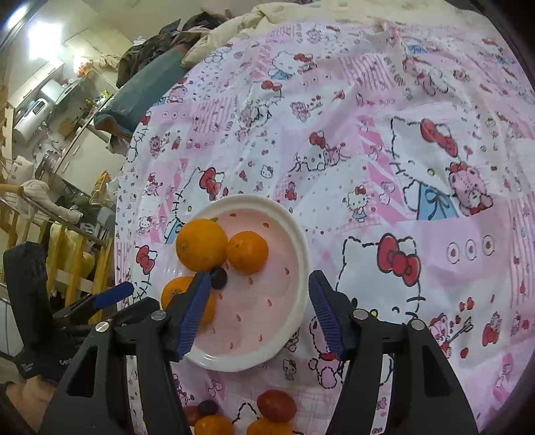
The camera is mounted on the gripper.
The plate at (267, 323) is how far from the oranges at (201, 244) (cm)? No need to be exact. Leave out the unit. 11
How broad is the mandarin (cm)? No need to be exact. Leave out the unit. 4
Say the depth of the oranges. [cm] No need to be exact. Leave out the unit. 21
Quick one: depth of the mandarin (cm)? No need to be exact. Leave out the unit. 20
